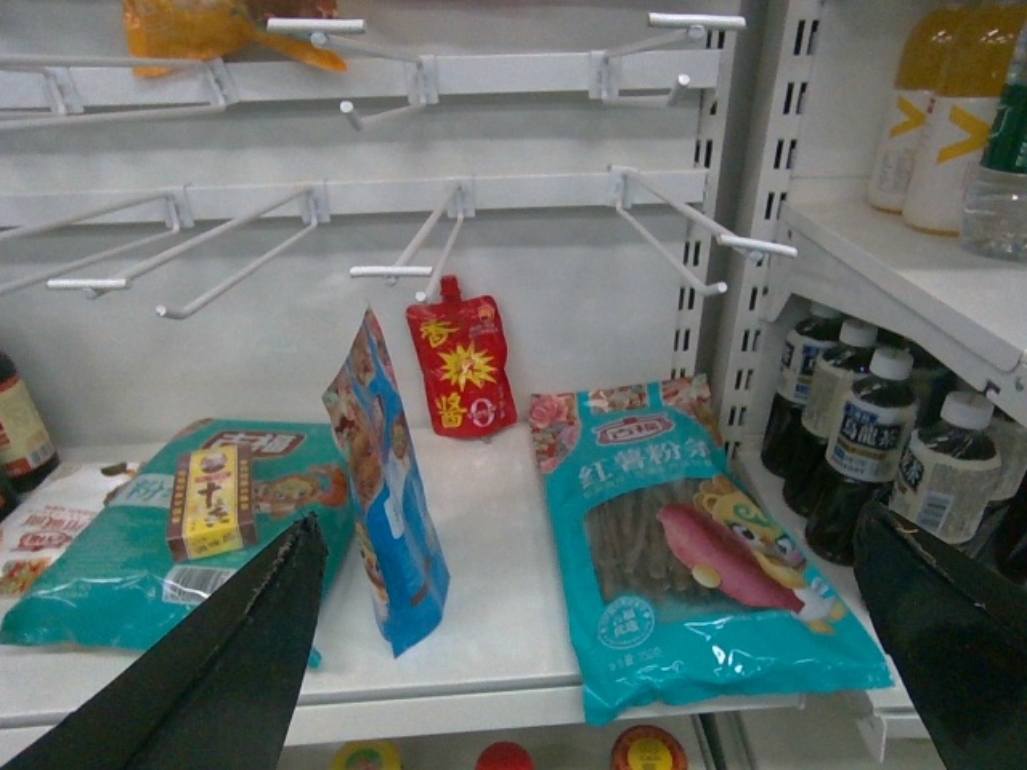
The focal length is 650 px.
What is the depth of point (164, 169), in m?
0.579
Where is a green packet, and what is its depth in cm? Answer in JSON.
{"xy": [116, 592], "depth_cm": 45.2}
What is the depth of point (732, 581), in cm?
46.8
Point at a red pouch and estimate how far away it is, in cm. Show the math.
Pixel: (458, 332)
Edges: (421, 366), (506, 346)
Apparent size = √((506 - 421)² + (366 - 346)²) = 87 px
Real size ≈ 9.2 cm
Depth = focal length · real size / apparent size = 650 · 9.2 / 87 = 68.7 cm
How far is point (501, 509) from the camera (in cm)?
61.3
